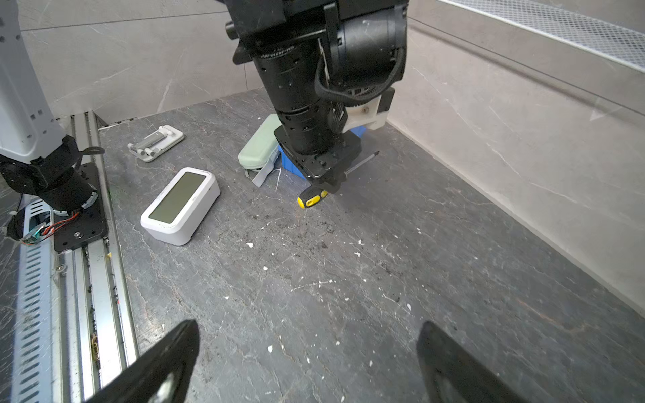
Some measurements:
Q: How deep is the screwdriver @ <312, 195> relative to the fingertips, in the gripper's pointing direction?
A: 23 centimeters.
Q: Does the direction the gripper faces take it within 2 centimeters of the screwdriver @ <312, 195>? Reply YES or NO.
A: NO
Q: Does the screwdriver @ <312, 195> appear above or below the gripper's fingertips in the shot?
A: Above.
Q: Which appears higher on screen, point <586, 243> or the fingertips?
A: Point <586, 243>.
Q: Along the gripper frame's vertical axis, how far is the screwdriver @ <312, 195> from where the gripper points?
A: 5 centimeters down.
